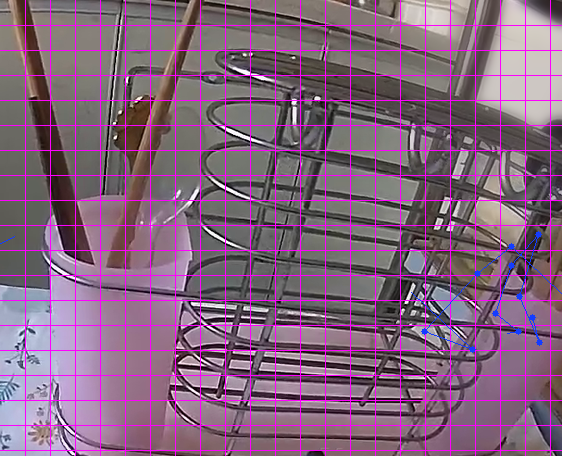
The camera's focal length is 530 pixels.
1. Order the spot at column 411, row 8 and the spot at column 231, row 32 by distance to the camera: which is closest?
spot at column 231, row 32
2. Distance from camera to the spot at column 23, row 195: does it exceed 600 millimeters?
yes
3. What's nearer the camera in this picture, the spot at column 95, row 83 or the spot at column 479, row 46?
spot at column 479, row 46
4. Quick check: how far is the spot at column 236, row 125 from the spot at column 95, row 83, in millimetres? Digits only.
285
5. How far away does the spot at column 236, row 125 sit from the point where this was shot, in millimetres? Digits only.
1032
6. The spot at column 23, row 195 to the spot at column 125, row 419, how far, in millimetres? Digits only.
860
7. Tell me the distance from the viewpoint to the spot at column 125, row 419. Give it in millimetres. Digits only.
221
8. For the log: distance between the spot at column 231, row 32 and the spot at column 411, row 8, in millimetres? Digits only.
527
